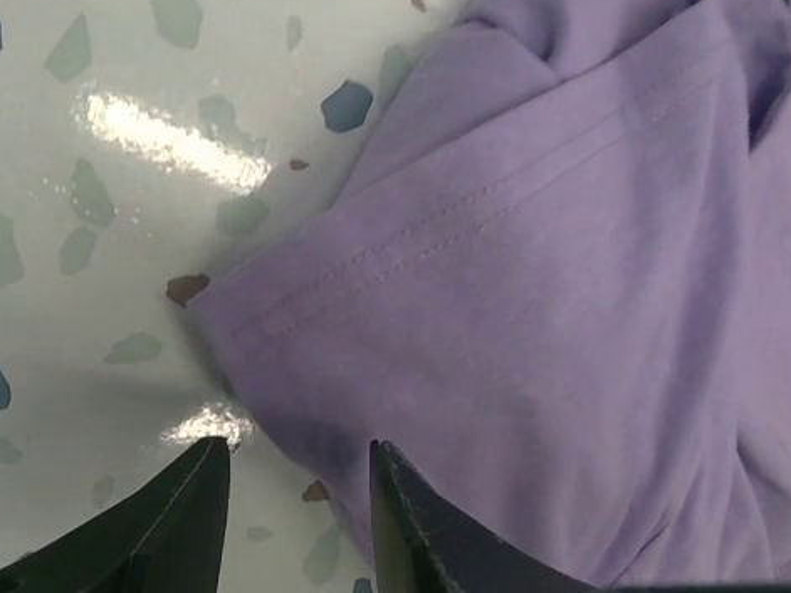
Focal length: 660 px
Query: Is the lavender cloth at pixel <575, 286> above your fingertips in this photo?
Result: yes
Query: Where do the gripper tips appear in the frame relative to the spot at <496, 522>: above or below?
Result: above
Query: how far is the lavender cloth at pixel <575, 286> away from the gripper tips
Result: about 0.075 metres
